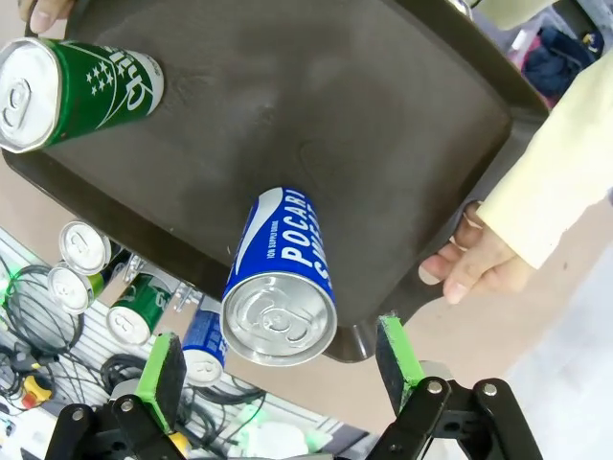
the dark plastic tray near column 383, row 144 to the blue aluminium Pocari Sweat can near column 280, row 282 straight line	15.5 centimetres
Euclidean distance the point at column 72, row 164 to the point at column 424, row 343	51.2 centimetres
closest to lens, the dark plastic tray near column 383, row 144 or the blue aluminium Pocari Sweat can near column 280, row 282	the blue aluminium Pocari Sweat can
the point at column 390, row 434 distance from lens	7.5 centimetres
